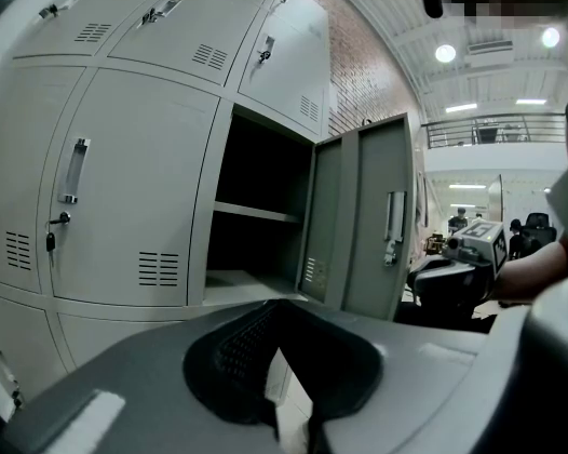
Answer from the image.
Query: Do you think pixel <328, 250> or pixel <208, 138> is closer to the camera? Format: JSON
Result: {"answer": "pixel <208, 138>"}
Query: Point to the open door. Format: JSON
Result: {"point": [372, 225]}
Query: Give an estimate of the distance between pixel <351, 217> and pixel <192, 116>. (Unit: cm) Roughly is fine. Format: JSON
Result: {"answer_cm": 35}
